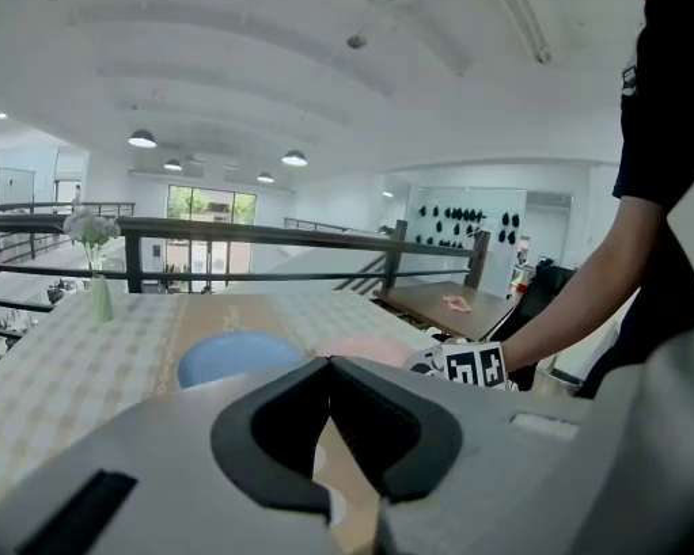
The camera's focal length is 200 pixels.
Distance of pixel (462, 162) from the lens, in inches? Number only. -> 93.8
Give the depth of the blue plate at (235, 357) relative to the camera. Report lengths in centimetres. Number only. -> 41.5
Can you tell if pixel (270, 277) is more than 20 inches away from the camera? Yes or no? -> yes
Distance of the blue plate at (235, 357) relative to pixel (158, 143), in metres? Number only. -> 5.768
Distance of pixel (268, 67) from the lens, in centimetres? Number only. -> 194.2
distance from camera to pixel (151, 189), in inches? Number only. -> 140.9
